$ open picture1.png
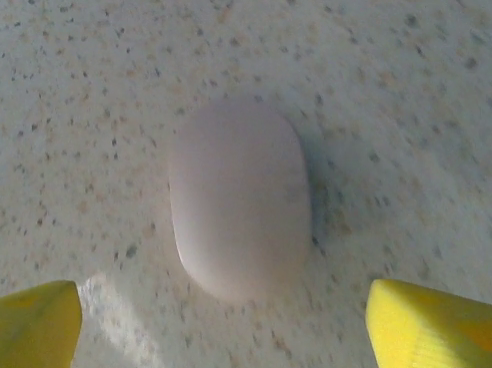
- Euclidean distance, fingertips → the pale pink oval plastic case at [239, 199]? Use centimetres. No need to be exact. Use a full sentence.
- The pale pink oval plastic case at [239, 199] is located 3 cm from the end effector's fingertips.
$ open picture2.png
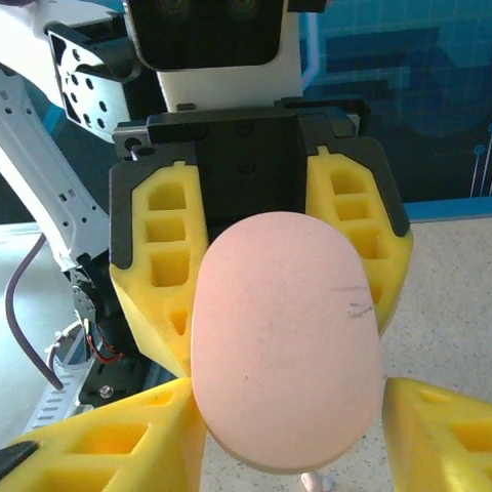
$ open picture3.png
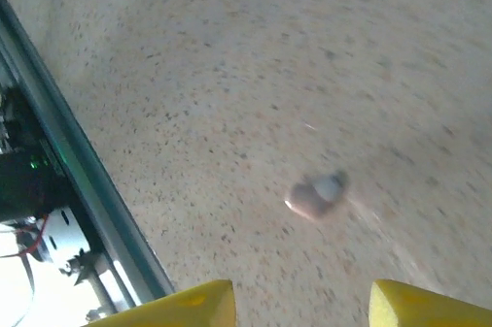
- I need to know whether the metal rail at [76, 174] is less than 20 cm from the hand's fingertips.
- no
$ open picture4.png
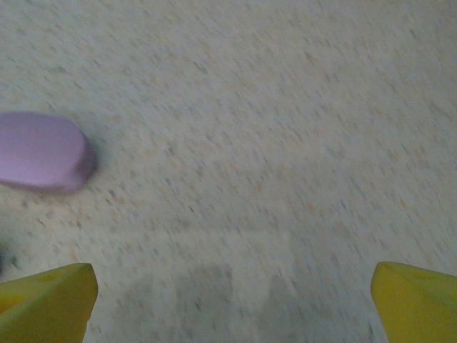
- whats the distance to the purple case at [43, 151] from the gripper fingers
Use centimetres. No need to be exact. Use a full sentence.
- The straight-line distance between the gripper tips and the purple case at [43, 151] is 12 cm.
